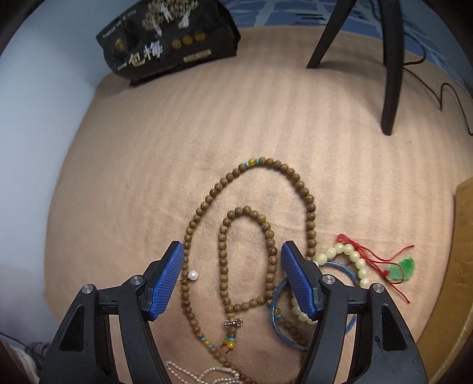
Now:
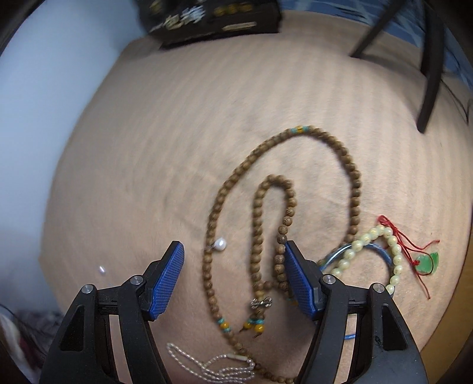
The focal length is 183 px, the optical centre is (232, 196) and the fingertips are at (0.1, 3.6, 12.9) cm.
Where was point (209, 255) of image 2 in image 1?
[186, 285]
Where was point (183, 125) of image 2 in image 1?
[153, 167]
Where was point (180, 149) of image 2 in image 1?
[152, 191]
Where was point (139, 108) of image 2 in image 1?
[116, 150]
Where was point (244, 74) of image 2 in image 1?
[203, 108]
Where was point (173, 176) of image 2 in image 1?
[149, 217]
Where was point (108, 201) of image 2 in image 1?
[100, 241]
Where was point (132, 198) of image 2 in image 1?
[119, 238]
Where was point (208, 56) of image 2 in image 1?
[172, 91]
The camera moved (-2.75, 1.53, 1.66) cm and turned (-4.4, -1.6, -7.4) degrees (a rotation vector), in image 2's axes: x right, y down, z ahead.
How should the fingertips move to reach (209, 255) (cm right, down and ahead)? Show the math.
Match in image 1: (186, 285)
Lens distortion: too large to triangulate
Depth by eye ≈ 12.8 cm
Right of the camera ≈ -1.7 cm
Down from the camera ≈ 4.3 cm
From the fingertips = (right, down, depth) − fingertips = (-1.7, 4.3, 12.8) − (0.1, 3.6, 12.9) = (-1.8, 0.7, -0.1) cm
Between the fingers? yes
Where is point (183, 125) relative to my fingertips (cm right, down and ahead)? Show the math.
Match in image 1: (153, 167)
Lens distortion: too large to triangulate
Depth by eye ≈ 16.4 cm
Right of the camera ≈ -4.8 cm
Down from the camera ≈ -6.9 cm
From the fingertips = (right, down, depth) − fingertips = (-4.8, -6.9, 16.4) − (0.1, 3.6, 12.9) = (-4.9, -10.5, 3.5) cm
Between the fingers? no
